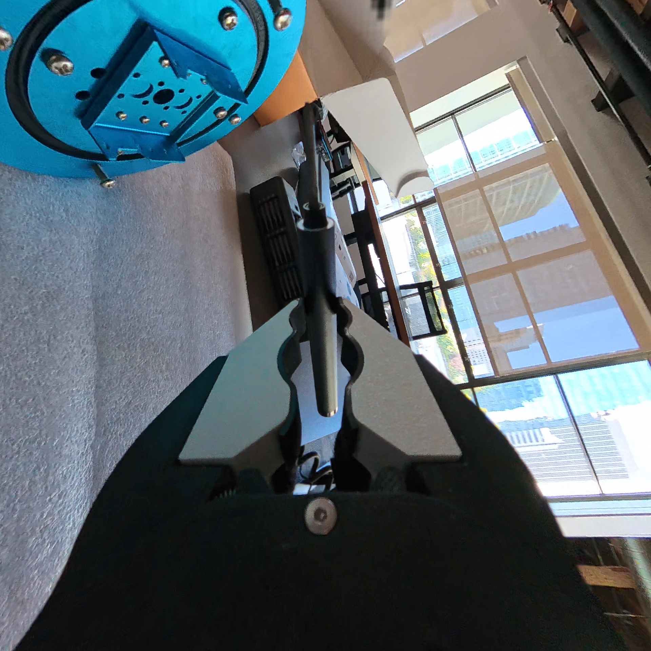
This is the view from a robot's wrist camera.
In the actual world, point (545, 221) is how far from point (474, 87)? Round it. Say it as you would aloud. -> Seven feet.
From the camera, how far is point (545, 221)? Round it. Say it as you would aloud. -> Ten feet.
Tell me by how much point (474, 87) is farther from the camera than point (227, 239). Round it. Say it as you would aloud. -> Eleven feet.
